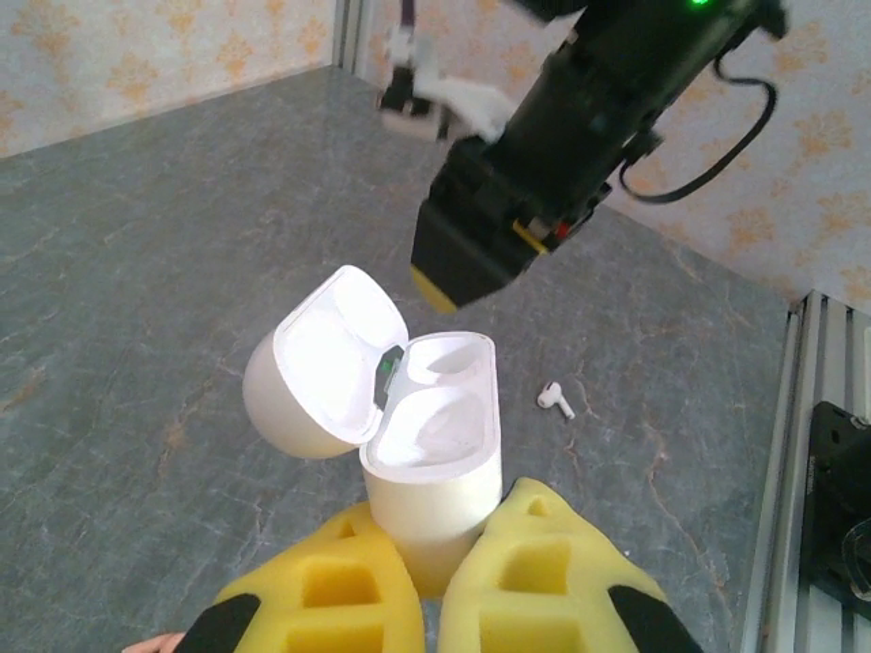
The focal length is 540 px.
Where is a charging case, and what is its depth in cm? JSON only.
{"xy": [429, 463], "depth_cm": 7.9}
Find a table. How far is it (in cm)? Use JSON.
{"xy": [163, 272], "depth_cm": 43.6}
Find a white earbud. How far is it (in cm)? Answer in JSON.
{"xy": [554, 399], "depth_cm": 42.5}
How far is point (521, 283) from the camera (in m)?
0.533
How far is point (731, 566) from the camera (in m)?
0.368
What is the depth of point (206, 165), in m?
0.552
